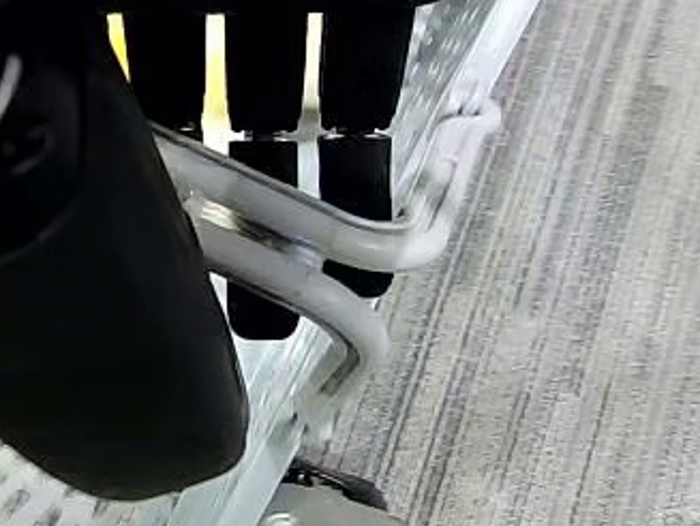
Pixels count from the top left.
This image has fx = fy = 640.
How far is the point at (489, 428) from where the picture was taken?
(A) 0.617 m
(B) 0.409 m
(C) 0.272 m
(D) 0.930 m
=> (A) 0.617 m
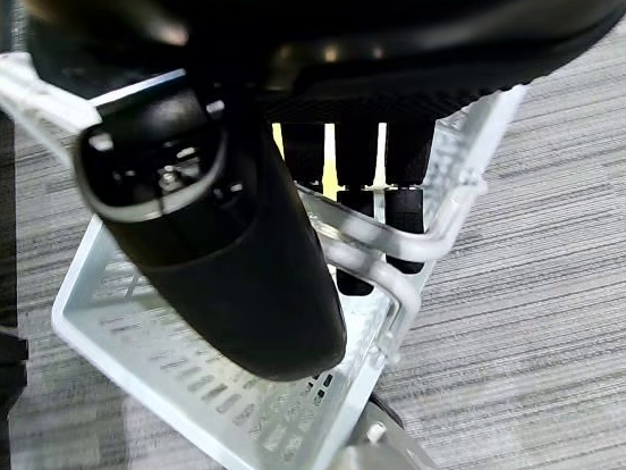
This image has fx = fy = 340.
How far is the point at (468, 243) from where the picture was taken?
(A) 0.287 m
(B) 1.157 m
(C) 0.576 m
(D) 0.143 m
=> (C) 0.576 m
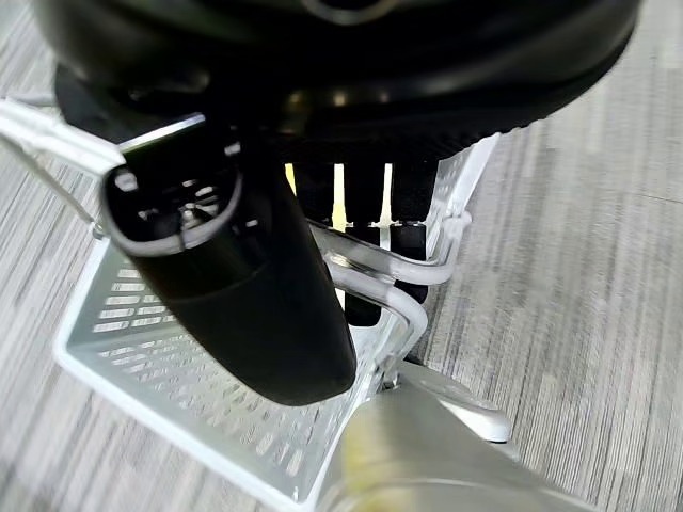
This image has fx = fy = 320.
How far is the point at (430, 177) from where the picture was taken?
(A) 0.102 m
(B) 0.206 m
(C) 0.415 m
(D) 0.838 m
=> (A) 0.102 m
